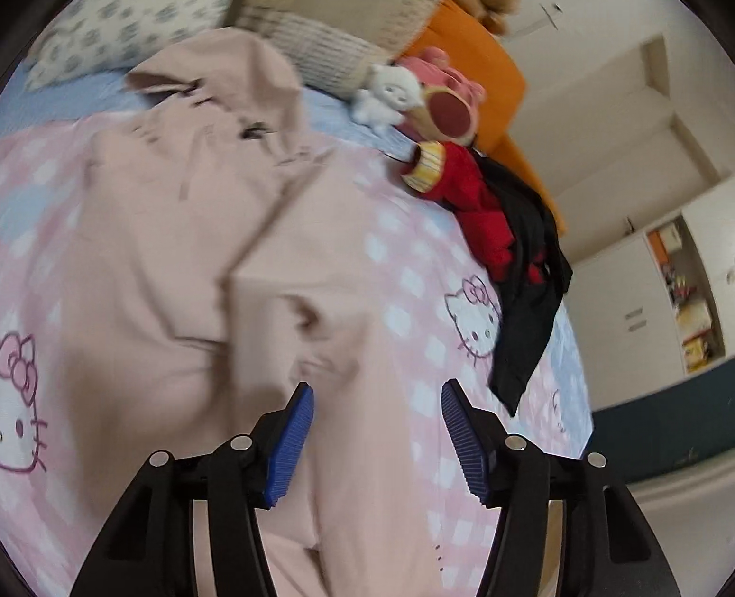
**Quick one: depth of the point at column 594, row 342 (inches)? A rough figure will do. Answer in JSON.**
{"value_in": 60}

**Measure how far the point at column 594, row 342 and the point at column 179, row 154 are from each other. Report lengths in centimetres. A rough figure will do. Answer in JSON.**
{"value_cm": 220}

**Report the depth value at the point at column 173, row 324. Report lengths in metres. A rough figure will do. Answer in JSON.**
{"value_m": 0.18}

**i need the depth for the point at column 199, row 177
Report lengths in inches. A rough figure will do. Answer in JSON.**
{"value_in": 9}

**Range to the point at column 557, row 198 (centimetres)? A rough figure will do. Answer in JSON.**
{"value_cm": 215}

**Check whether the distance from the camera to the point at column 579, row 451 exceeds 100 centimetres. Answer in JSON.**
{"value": false}

